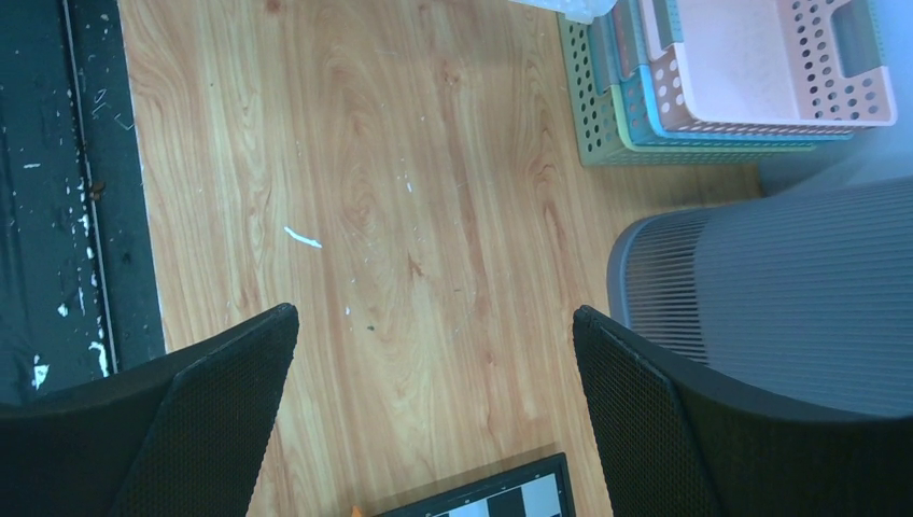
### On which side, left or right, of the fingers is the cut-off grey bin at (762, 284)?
right

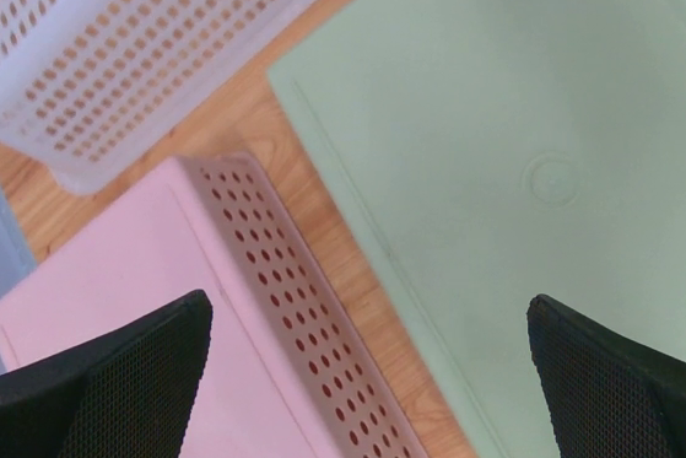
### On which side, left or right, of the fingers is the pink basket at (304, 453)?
left

